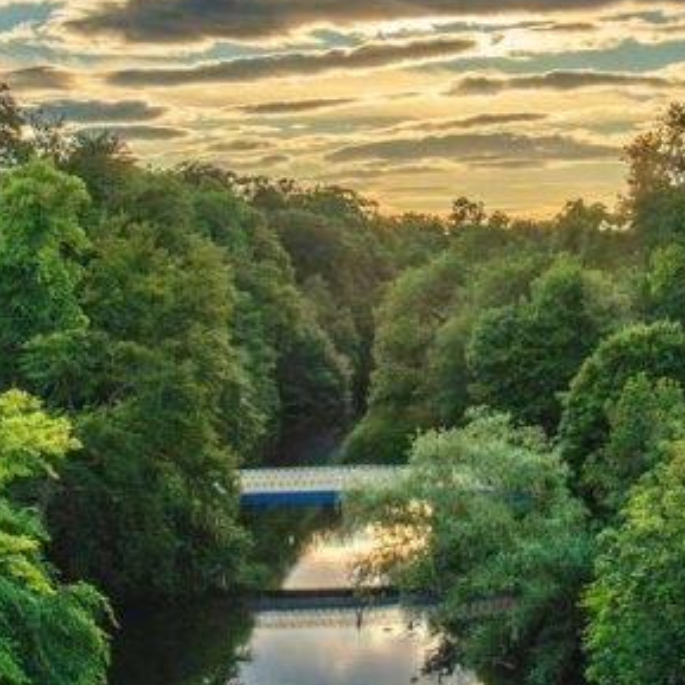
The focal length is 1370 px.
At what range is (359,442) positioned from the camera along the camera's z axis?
236 ft

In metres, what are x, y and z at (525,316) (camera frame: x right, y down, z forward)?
(7.56, -1.09, 56.53)

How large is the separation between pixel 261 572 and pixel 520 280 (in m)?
28.7

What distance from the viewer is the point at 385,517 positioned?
3663 centimetres

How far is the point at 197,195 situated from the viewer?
7459 centimetres

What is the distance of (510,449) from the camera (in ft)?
120

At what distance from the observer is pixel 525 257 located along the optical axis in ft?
239

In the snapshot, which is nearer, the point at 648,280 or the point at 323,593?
the point at 323,593

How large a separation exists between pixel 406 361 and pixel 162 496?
37.2 m

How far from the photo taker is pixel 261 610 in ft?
144

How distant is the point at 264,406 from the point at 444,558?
3695cm

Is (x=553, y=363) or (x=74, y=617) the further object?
(x=553, y=363)

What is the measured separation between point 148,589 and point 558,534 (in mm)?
16389

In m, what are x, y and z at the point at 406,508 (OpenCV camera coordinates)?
(1.70, 4.36, 36.63)

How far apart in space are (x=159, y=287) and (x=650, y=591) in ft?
75.4

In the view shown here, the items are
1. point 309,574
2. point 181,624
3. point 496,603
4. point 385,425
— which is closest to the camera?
point 496,603

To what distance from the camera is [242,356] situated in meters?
56.9

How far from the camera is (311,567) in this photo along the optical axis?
2044 inches

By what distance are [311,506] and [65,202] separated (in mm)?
30868

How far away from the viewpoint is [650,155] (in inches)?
2826

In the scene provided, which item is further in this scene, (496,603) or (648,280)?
(648,280)

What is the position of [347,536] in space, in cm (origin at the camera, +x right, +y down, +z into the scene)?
(21, 776, 5590)

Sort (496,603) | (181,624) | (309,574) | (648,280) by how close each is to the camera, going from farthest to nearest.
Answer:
(648,280) → (309,574) → (181,624) → (496,603)
